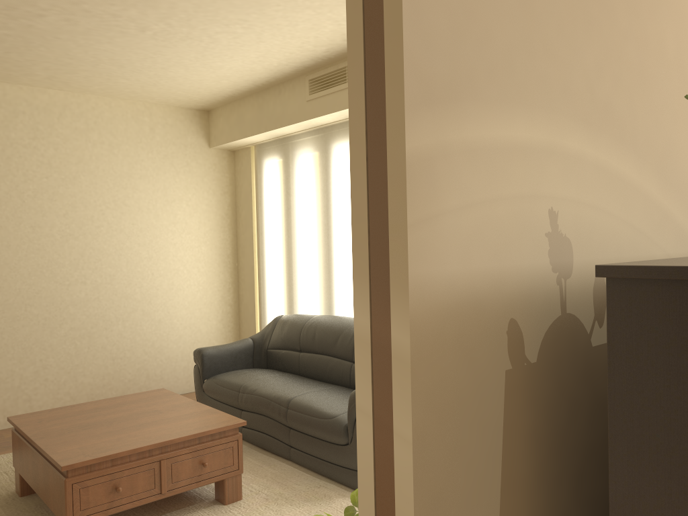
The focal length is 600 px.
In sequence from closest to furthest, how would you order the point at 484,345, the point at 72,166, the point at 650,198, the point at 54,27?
the point at 484,345, the point at 650,198, the point at 54,27, the point at 72,166

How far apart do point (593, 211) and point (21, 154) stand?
537 centimetres

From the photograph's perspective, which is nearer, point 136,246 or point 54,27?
point 54,27

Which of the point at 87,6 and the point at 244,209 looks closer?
the point at 87,6

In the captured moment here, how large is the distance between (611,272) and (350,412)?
9.94 ft

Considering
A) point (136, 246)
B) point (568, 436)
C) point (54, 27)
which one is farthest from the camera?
point (136, 246)

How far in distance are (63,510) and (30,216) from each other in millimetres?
3173

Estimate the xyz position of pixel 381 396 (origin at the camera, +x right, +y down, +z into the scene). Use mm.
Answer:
(52, 191, 825)

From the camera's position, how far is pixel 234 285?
6.65 m

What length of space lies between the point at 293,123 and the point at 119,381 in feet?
9.89

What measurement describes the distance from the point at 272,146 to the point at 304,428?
308cm

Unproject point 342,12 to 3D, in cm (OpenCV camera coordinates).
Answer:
(-1, -156, 378)

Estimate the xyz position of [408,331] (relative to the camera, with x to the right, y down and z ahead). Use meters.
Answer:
(0.08, 0.10, 0.78)

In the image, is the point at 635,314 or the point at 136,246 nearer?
the point at 635,314

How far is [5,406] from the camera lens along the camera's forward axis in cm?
518

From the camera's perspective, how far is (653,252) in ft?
4.18

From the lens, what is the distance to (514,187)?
0.93 metres

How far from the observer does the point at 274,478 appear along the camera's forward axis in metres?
3.91

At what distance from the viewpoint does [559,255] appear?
1022mm

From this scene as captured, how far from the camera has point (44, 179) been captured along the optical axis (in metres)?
5.38

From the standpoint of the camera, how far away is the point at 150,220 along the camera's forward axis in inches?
237

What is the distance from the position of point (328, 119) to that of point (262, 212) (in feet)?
4.88

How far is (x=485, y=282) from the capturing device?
0.88 meters
